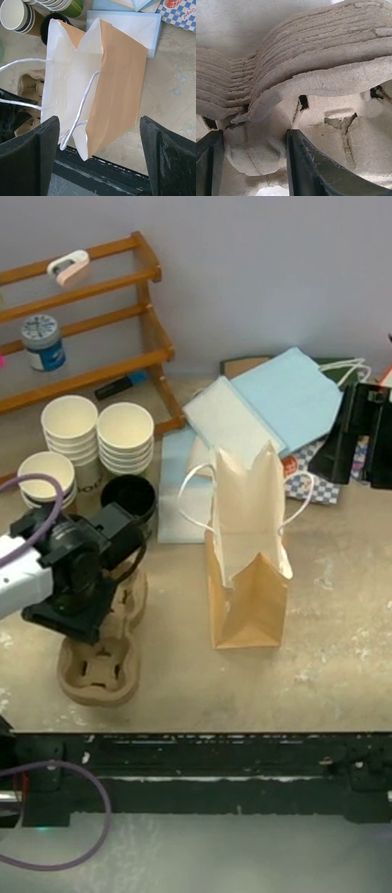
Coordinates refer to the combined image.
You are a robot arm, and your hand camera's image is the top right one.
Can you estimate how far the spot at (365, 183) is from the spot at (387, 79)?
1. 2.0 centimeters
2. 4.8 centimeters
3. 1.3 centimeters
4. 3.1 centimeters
2
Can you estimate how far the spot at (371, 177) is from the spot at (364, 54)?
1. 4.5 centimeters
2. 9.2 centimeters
2
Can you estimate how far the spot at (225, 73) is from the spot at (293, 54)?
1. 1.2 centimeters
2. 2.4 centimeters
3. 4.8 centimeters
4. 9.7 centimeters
3
